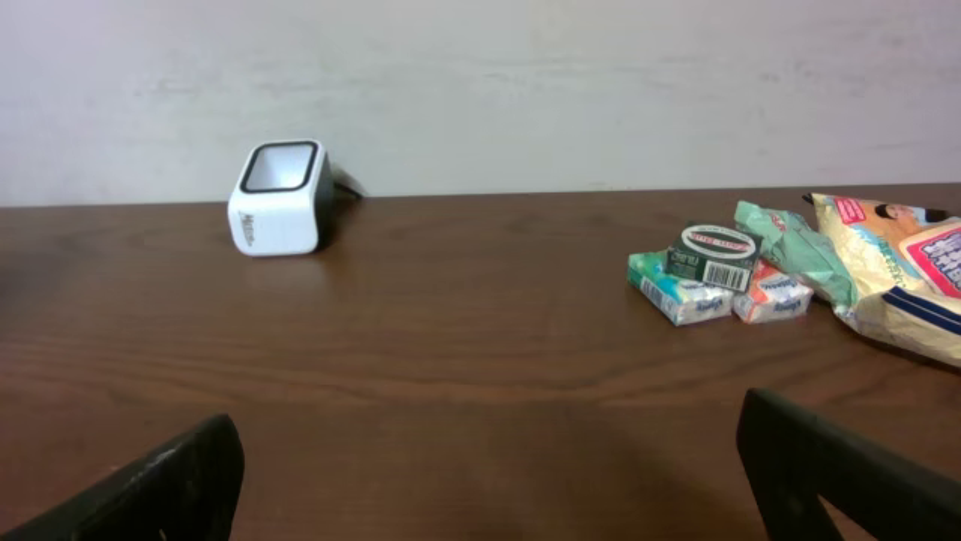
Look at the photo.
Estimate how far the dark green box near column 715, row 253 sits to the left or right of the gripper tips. It comes to 182 mm to the right.
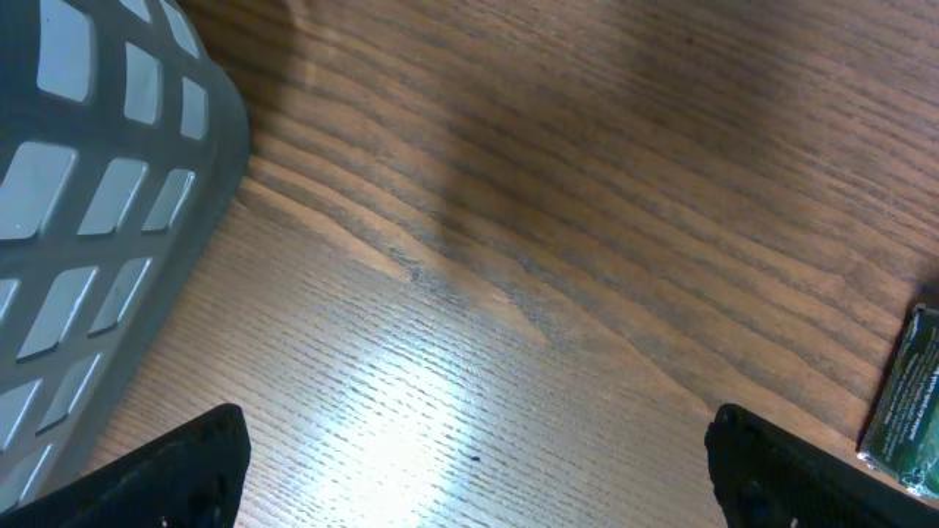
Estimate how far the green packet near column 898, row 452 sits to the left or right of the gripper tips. It comes to 154 mm to the right.
